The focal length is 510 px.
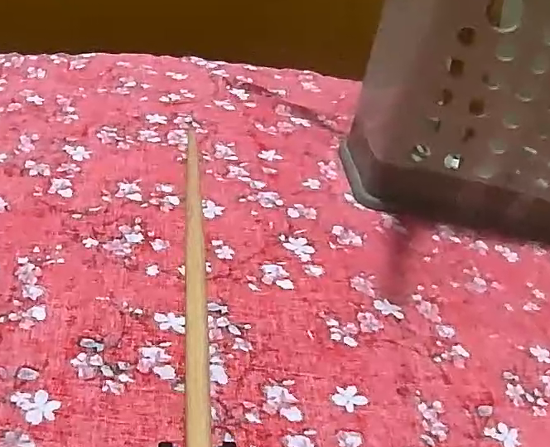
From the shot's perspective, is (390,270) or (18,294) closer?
(18,294)

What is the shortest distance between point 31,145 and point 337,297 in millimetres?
156

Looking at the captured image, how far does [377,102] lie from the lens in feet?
0.735

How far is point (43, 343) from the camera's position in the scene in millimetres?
138

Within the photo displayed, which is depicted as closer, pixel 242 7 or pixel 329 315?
pixel 329 315

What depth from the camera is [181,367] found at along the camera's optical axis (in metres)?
0.142

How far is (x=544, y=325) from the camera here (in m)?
0.197

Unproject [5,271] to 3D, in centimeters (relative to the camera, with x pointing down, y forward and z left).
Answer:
(1.4, 15.6, 9.1)

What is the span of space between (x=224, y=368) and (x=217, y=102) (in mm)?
176

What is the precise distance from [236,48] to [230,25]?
0.230 ft

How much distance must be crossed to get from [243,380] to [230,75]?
0.734 ft

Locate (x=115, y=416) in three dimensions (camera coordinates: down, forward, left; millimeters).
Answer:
(51, 125, 42)

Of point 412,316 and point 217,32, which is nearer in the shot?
point 412,316

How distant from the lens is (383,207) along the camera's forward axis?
0.763ft

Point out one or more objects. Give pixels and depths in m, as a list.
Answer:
- wooden chopstick (193, 308): 0.145 m

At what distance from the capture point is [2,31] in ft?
3.710

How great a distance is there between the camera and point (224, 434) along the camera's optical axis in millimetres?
129

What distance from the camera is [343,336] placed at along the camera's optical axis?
0.545 feet
